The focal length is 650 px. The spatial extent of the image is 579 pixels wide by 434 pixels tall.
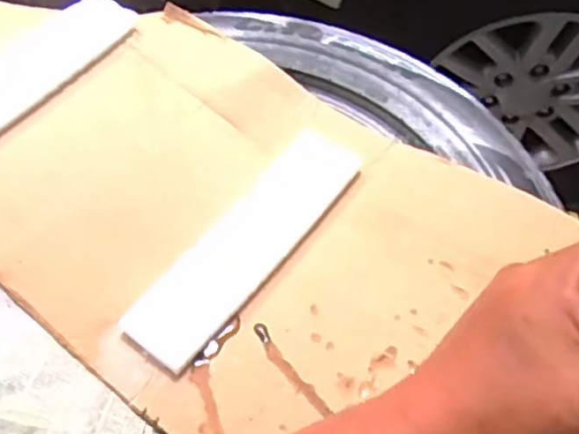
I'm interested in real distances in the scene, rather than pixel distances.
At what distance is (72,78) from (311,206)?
295 millimetres

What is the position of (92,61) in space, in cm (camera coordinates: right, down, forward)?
(-21.9, -17.4, 70.7)

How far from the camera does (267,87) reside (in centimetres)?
73.4

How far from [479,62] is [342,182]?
903mm

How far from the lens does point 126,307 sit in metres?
0.590

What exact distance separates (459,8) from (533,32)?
0.543ft

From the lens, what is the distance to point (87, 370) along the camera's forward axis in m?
0.556

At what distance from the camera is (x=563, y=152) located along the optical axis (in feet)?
5.396

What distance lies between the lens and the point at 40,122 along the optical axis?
0.657 m

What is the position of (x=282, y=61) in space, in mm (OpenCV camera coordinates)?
(-9, -180, 765)

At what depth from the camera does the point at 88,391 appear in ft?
1.764

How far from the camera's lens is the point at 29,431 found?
1.605 ft

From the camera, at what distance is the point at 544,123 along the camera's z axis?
62.69 inches

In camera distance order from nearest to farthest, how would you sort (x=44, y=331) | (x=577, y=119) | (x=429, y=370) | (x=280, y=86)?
(x=429, y=370) → (x=44, y=331) → (x=280, y=86) → (x=577, y=119)

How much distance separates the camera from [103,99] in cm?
69.3

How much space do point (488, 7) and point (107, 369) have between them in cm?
111.4

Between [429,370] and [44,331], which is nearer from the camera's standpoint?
[429,370]

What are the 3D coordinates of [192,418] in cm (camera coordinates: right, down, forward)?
(-8.1, 16.8, 53.8)

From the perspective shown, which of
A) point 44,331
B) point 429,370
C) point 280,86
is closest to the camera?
point 429,370

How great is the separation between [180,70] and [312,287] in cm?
29.7

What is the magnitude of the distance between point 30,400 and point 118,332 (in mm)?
97

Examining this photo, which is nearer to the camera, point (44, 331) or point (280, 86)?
point (44, 331)

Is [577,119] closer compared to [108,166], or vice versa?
[108,166]
